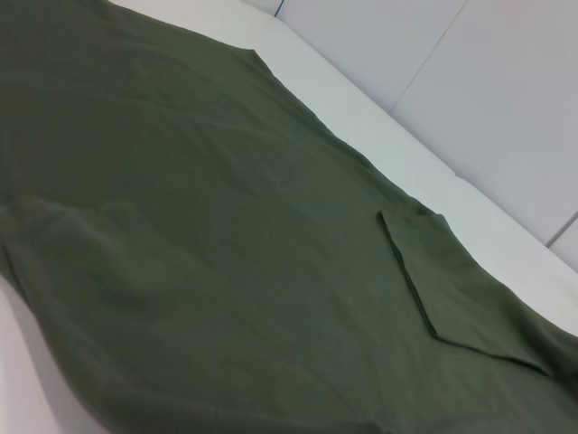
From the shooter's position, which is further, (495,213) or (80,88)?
(495,213)

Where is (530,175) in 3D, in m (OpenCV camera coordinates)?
(0.407, -0.074, 0.912)

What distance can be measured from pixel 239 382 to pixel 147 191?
156mm

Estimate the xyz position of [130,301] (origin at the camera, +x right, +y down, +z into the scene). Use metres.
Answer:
(-0.075, 0.040, 0.274)

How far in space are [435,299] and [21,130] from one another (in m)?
0.343

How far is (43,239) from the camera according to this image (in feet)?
0.903

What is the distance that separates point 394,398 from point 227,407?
0.121m

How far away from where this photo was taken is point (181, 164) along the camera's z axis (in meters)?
0.429

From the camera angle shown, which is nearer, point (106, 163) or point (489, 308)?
point (106, 163)

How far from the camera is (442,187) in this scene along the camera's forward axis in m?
0.838

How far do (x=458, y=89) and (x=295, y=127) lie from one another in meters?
0.458

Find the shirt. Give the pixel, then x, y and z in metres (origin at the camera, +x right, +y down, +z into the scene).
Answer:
(226, 226), at (-0.040, 0.004, 0.386)

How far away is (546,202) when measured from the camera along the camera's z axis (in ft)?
2.934

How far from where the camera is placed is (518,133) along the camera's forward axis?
92.5cm

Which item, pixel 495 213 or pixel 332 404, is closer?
pixel 332 404

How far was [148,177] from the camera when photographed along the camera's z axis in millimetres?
385

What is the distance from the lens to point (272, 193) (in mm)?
473

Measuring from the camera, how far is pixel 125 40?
59.1cm
